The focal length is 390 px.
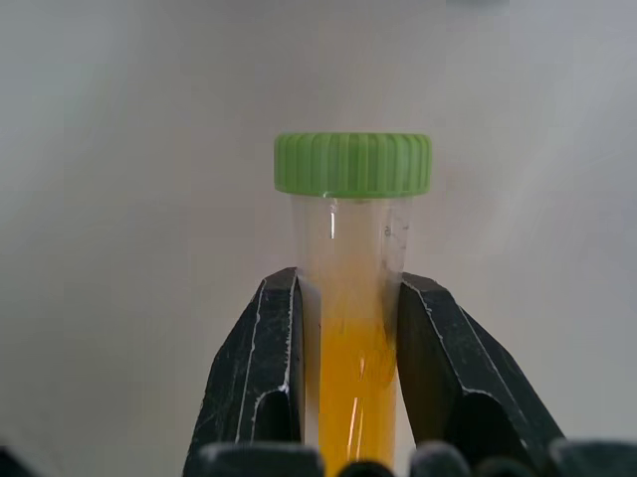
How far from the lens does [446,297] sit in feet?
0.258

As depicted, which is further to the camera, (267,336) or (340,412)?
(340,412)

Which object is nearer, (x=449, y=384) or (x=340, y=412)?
(x=449, y=384)

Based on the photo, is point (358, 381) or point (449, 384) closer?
point (449, 384)

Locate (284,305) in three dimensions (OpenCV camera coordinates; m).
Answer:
(-0.006, 0.013, 0.077)

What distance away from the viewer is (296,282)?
0.089 metres

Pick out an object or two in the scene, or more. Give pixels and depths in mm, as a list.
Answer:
- test tube (350, 298): 85 mm

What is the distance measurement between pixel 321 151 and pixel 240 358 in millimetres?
41

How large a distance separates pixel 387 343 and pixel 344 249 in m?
0.025

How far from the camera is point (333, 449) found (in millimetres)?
94

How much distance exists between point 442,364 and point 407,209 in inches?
1.64

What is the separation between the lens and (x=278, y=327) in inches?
2.76

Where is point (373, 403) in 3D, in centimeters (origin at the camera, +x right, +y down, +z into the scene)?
(1.4, 3.9, 9.2)

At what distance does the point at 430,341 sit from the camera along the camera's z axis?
0.230ft

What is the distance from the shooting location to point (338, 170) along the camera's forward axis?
0.077 metres

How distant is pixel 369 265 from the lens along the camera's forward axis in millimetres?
84

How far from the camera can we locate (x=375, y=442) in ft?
0.313
